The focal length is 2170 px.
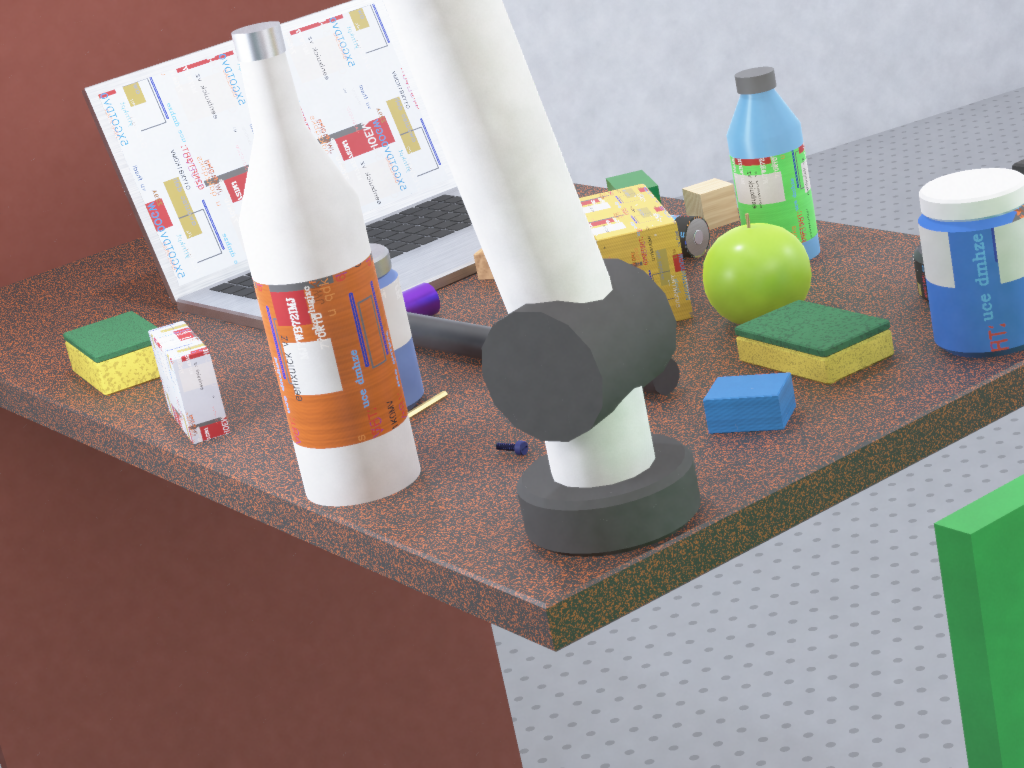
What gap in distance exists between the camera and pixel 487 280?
5.825 feet

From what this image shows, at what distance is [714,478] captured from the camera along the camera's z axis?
51.23 inches

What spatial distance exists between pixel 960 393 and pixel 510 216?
0.337 metres

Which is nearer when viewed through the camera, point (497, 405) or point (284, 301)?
point (497, 405)

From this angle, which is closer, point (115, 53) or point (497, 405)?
point (497, 405)

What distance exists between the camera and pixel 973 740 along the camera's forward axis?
0.909 metres

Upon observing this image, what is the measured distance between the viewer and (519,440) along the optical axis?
56.04 inches

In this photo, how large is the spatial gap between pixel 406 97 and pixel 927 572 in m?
1.244

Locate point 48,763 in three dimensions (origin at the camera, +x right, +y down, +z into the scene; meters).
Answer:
(-0.465, 0.381, 2.180)

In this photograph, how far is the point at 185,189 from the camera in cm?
188.4

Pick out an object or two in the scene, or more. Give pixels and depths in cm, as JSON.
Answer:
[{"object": "block", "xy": [749, 403], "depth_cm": 135.1}, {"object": "bolt", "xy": [515, 447], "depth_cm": 139.4}]

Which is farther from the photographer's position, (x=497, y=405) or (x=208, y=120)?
(x=208, y=120)

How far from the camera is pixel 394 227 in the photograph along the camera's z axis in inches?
76.41

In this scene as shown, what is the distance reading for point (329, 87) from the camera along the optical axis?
77.93 inches

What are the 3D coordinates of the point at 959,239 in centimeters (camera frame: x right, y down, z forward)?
(28.2, -9.1, 136.9)

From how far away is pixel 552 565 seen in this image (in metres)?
1.230

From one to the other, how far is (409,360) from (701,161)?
3.501 meters

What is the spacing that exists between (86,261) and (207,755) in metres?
0.552
